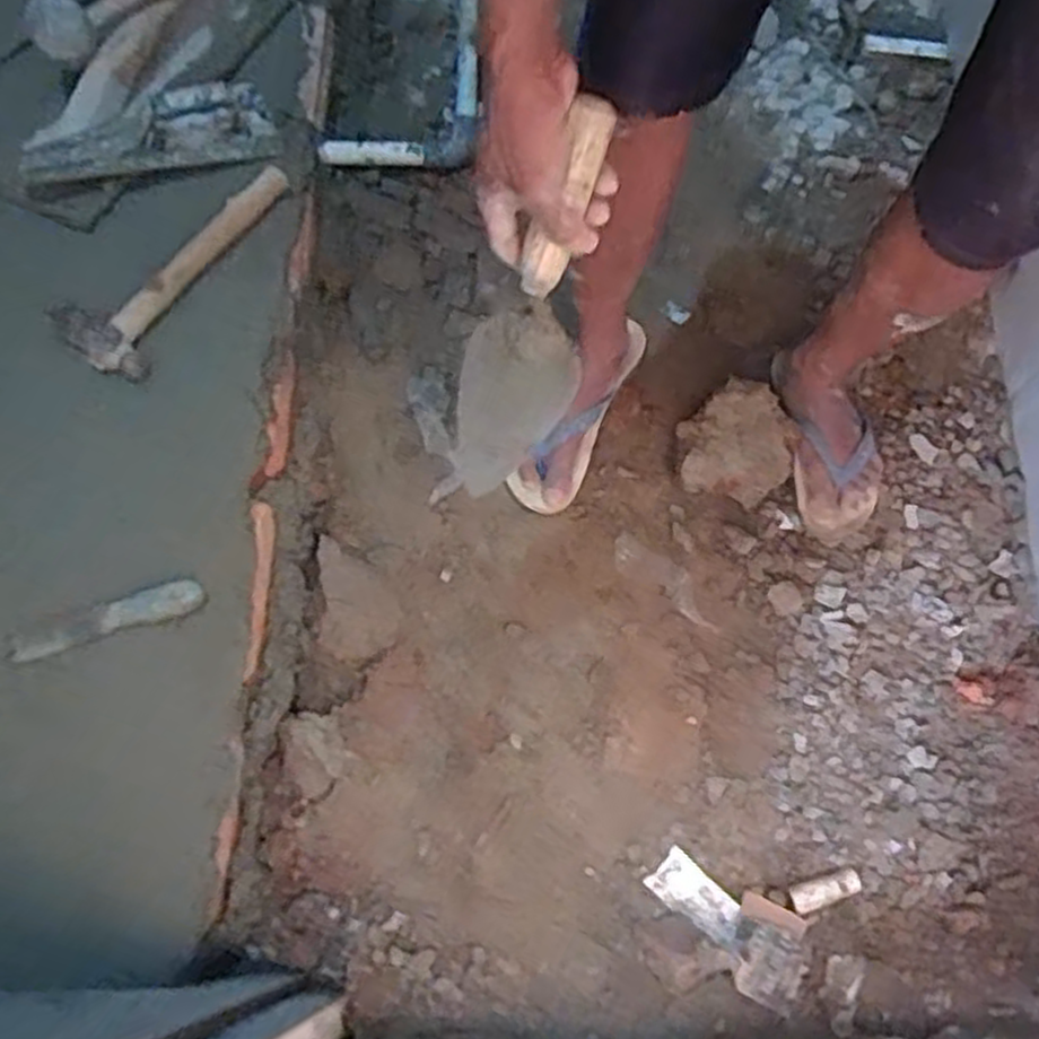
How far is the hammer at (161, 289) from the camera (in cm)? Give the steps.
Edge pixels: (61, 337), (290, 182)
True span across the line of sight ≈ 31.0 cm
Apparent span = sqrt((290 - 61)^2 + (337 - 182)^2) = 277 px
Focal length ≈ 880 px
Depth = focal length * true span / apparent span = 880 * 31.0 / 277 = 98.5 cm
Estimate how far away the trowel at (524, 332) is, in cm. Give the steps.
Edge pixels: (577, 95), (500, 485)
True span across the line of sight ≈ 29.1 cm
Apparent span = sqrt((577 - 500)^2 + (485 - 95)^2) = 398 px
Depth = focal length * true span / apparent span = 880 * 29.1 / 398 = 64.3 cm
